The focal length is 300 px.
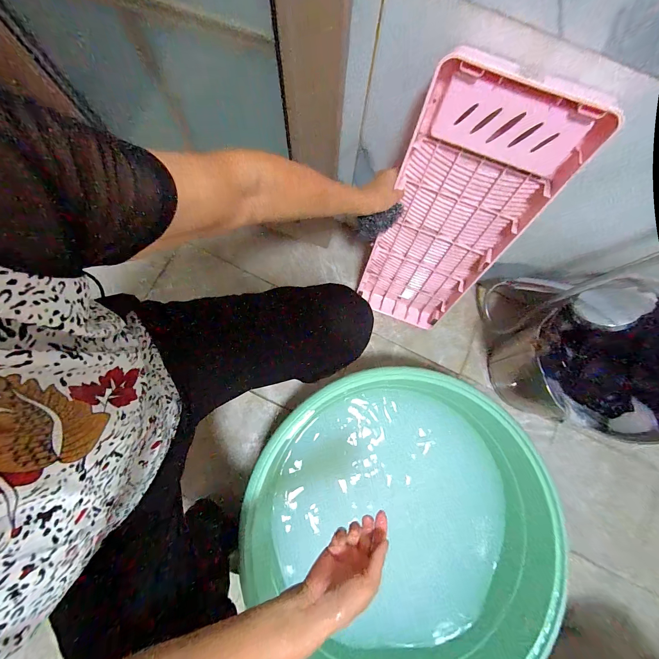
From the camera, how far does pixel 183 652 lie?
31.1cm

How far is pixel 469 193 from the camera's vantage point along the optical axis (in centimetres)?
55.5

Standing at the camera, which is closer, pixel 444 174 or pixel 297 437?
pixel 444 174

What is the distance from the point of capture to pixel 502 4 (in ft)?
1.173

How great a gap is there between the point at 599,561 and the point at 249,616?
0.956 meters

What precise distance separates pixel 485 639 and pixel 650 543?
1.723ft

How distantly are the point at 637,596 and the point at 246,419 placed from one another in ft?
3.522

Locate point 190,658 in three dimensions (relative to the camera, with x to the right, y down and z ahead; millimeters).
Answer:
(-140, 333, 307)

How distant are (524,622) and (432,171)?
36.16 inches

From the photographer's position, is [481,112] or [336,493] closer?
[481,112]

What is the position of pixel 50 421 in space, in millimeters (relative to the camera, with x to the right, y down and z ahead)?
(-181, 60, 198)

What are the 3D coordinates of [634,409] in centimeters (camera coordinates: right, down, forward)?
(56.8, 14.9, 56.6)

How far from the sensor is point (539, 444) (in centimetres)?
83.1

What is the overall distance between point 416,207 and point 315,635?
26.59 inches

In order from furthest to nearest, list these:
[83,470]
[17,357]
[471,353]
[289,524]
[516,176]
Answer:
[471,353], [289,524], [516,176], [83,470], [17,357]

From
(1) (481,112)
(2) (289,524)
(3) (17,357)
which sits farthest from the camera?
(2) (289,524)

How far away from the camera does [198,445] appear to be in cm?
80.1

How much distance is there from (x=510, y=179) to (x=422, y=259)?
0.248 meters

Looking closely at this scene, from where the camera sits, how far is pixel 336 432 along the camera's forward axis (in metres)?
0.782

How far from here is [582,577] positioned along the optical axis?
794mm

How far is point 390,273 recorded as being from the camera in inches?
31.32

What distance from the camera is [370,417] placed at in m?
0.785

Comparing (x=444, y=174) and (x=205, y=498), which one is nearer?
(x=444, y=174)
